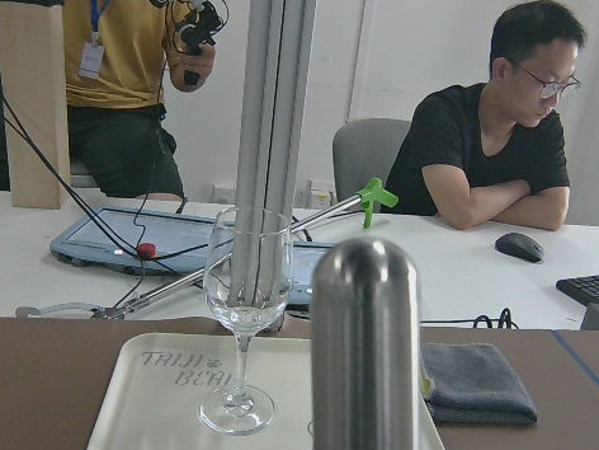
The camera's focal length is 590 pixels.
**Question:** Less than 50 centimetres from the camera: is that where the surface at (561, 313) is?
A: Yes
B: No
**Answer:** B: No

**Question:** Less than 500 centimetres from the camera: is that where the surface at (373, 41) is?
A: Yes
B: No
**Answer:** A: Yes

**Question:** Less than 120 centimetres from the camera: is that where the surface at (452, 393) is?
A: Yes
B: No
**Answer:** A: Yes

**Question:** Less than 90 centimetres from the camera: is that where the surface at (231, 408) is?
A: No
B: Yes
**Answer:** B: Yes

